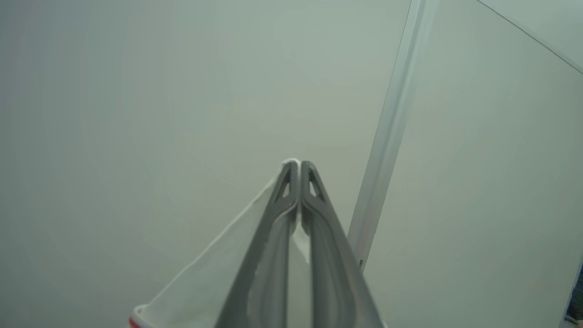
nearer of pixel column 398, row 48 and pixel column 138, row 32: pixel column 138, row 32
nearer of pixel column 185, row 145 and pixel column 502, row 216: pixel column 185, row 145
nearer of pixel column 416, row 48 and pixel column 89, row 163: pixel column 89, row 163
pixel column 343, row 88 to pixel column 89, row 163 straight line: 19 inches
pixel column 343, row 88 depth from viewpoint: 19 inches
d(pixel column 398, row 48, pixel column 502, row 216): 24 inches
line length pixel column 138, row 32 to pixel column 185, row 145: 8 inches
